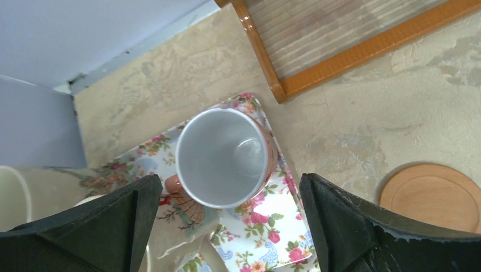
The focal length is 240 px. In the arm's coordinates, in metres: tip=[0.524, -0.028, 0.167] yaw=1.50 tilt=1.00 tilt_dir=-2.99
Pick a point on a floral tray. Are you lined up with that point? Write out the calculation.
Floral tray: at (261, 240)
Where the gripper would land if lowered vertically: (277, 175)
Error right in the image ≈ -0.021 m
Error up in the image ≈ -0.075 m
Image right, in the arm's axes = (cos(yaw), sin(yaw)) = (cos(1.50), sin(1.50)) = (0.071, 0.997)
Image up, in the arm's axes = (-sin(yaw), cos(yaw)) = (-0.997, 0.071)
Move = error right × image right + error up × image up = -0.021 × (0.071, 0.997) + (-0.075) × (-0.997, 0.071) = (0.073, -0.026) m
Target = tip + move = (0.524, -0.028) + (0.073, -0.026) = (0.597, -0.054) m
Length of the move = √(0.073² + (-0.026)²) = 0.077 m
Lined up (within 0.02 m)? 0.077 ≥ 0.02, so no
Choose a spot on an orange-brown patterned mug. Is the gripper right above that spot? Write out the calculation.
Orange-brown patterned mug: at (243, 152)
Where the gripper would land if lowered vertically: (277, 175)
Error right in the image ≈ -0.041 m
Error up in the image ≈ 0.028 m
Image right, in the arm's axes = (cos(yaw), sin(yaw)) = (cos(1.50), sin(1.50)) = (0.071, 0.997)
Image up, in the arm's axes = (-sin(yaw), cos(yaw)) = (-0.997, 0.071)
Move = error right × image right + error up × image up = -0.041 × (0.071, 0.997) + 0.028 × (-0.997, 0.071) = (-0.031, -0.039) m
Target = tip + move = (0.524, -0.028) + (-0.031, -0.039) = (0.493, -0.067) m
Length of the move = √((-0.031)² + (-0.039)²) = 0.050 m
Lined up (within 0.02 m)? 0.050 ≥ 0.02, so no
